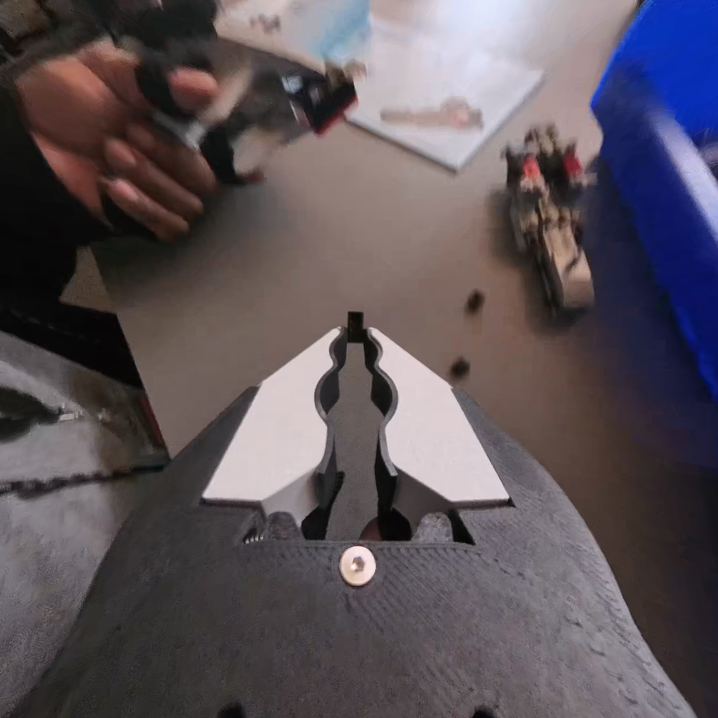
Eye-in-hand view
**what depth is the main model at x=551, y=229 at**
Around 18 centimeters.

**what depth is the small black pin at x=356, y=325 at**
Around 15 centimeters.

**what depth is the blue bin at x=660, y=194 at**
Around 15 centimeters.

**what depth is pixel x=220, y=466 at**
Around 7 centimeters.

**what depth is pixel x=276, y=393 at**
Around 9 centimeters.

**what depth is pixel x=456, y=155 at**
Around 24 centimeters.

